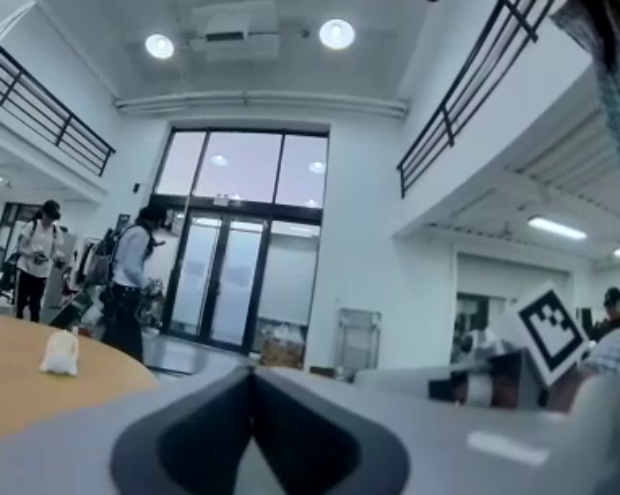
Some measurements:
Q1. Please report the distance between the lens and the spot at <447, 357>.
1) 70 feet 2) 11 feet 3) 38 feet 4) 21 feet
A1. 2

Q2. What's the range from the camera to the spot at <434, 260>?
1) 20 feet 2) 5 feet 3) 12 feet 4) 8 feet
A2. 3

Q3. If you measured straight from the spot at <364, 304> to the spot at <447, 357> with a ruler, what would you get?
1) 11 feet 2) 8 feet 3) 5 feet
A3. 3

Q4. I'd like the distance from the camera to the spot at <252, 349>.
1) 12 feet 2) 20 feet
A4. 1

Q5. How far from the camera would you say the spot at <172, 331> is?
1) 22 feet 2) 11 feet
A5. 2

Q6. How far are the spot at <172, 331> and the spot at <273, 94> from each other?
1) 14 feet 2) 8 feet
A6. 1

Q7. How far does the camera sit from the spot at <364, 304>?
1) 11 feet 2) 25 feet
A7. 1

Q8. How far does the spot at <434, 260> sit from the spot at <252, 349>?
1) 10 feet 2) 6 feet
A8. 1

